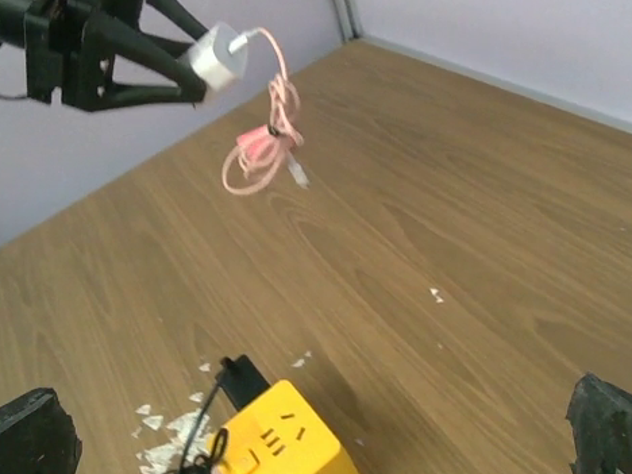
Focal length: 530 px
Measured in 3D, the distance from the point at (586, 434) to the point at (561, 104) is 57.1 cm.
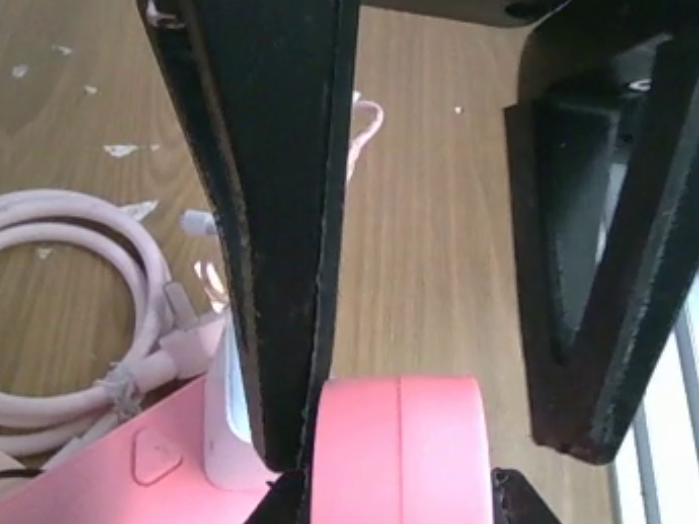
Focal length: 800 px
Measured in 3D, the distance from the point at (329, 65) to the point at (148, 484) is 18.1 cm.
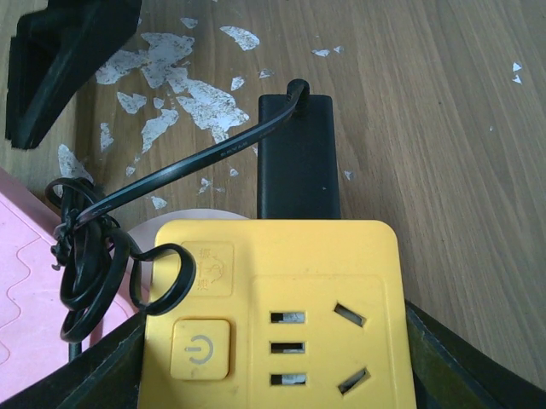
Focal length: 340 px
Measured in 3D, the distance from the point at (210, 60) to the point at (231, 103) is 3.5 cm.
